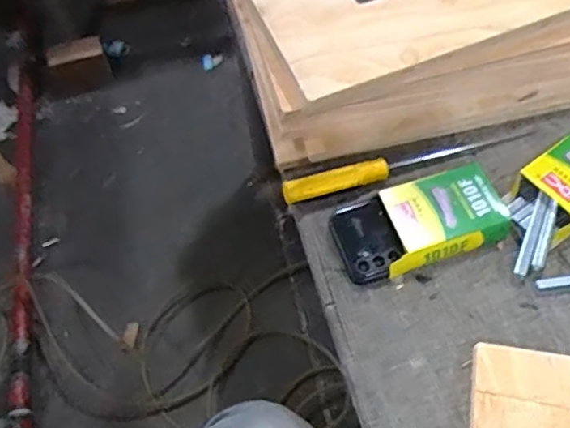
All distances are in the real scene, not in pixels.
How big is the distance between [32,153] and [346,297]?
101.6 centimetres

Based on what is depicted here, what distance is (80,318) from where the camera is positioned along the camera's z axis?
110.2 centimetres

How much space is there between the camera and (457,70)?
2.030 feet

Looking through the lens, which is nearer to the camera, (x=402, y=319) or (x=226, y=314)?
(x=402, y=319)

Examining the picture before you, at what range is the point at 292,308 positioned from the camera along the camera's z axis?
3.705 feet

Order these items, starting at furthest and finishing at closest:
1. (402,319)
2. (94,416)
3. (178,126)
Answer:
(178,126), (94,416), (402,319)

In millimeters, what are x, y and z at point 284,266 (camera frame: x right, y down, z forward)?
(-1, 102, 1176)

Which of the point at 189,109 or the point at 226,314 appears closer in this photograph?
the point at 226,314

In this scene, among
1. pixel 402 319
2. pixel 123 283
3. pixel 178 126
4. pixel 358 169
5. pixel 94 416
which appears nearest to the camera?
pixel 402 319

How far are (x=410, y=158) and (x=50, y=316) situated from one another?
0.76 m

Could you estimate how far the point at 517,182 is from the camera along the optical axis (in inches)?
24.48

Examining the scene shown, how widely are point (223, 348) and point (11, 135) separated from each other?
2.423 feet

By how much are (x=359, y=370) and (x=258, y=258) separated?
0.67 meters

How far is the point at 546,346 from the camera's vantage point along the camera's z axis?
1.797ft

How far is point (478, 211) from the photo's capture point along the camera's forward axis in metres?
0.59

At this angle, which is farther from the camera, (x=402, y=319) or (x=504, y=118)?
(x=504, y=118)

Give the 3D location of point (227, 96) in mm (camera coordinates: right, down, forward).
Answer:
(-139, -285, 1472)

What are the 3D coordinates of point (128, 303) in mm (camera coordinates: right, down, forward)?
(-300, 171, 1157)

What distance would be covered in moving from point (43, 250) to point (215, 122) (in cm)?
49.0

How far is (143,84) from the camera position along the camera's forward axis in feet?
4.91

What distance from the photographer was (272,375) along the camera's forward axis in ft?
3.54

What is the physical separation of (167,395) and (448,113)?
2.299 ft

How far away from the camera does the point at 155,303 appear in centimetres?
116.4
